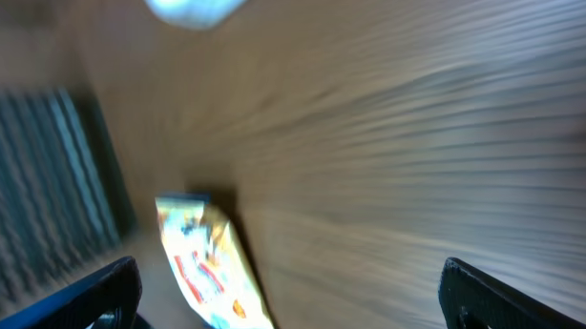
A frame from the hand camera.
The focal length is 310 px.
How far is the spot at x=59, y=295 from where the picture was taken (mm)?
That's 68 mm.

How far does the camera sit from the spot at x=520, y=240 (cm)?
Close to 19.5 cm.

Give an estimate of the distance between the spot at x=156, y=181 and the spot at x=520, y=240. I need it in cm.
Roughly 51.7 cm in a straight line.

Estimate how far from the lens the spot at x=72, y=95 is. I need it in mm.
Maybe 593 mm.

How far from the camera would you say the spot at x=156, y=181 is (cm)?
54.0 cm or so.

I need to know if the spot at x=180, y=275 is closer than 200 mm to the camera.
no

